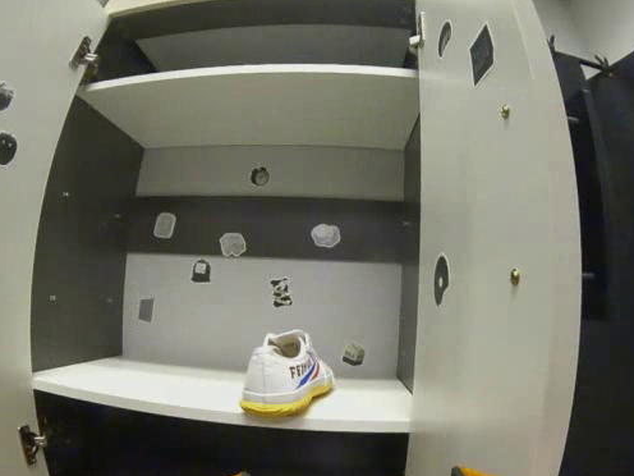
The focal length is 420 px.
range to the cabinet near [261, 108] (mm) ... 595
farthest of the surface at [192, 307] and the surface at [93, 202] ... surface at [192, 307]
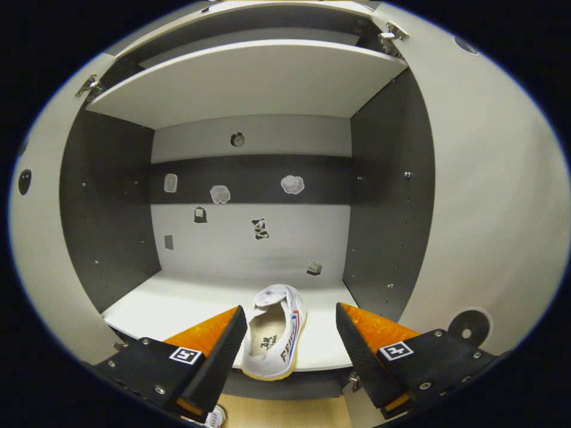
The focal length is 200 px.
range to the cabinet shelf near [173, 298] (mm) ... 330
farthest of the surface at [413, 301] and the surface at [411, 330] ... surface at [413, 301]
